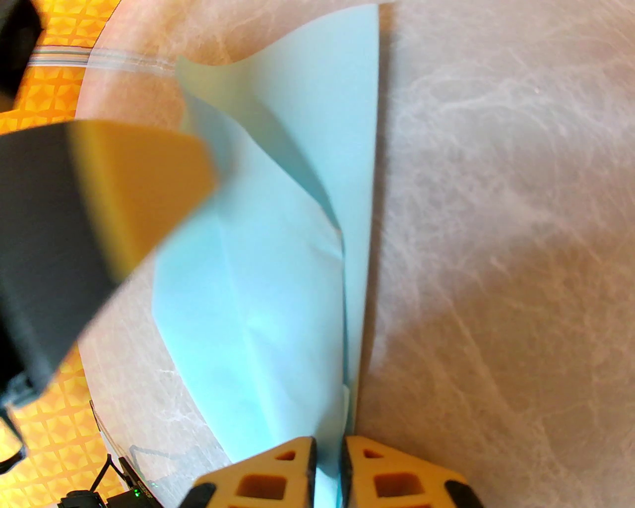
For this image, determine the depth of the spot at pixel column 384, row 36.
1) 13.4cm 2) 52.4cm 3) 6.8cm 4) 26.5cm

3)

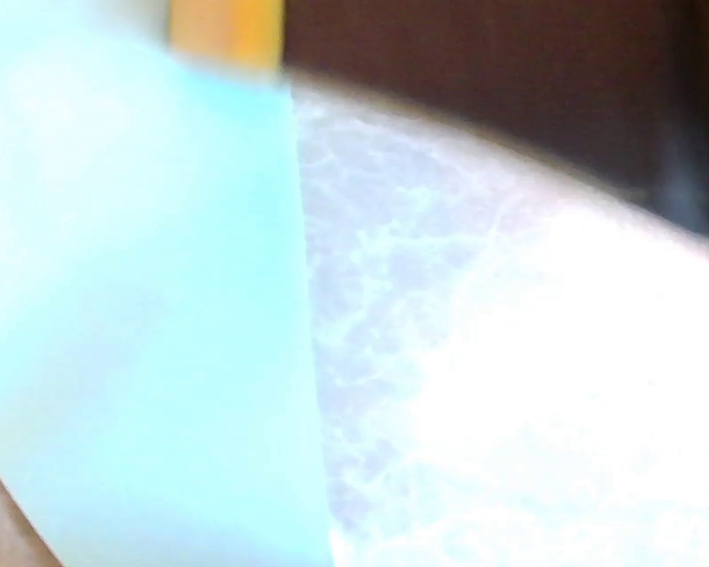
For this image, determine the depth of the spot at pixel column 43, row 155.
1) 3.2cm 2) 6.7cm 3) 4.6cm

2)

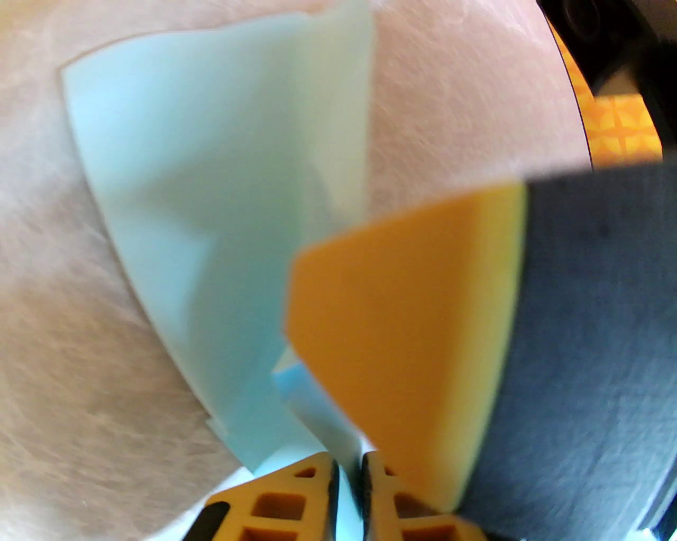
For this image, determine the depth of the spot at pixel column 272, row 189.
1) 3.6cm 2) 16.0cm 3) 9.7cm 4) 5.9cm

3)

